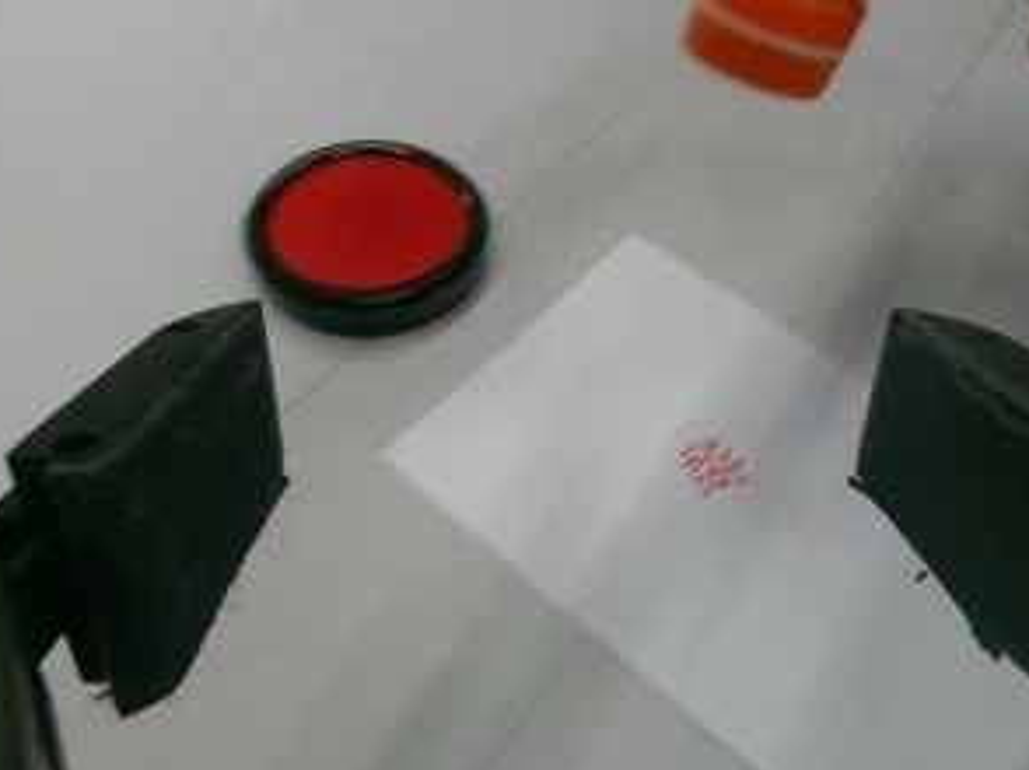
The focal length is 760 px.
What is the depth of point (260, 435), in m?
0.09
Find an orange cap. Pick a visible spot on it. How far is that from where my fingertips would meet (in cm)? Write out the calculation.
Where the fingertips would meet: pixel (555, 387), depth ≈ 10.8 cm
Orange cap: pixel (775, 43), depth ≈ 11.8 cm
Ahead = object depth - fingertip depth = 11.8 - 10.8 = 1.0 cm
Right of the fingertips ≈ 3.5 cm
Down from the fingertips ≈ -5.4 cm
Straight-line distance = sqrt(ahead^2 + right^2 + down^2) = sqrt(1.0^2 + 3.5^2 + (-5.4)^2) = 6.5 cm
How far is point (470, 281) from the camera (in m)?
0.21
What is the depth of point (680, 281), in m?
0.23
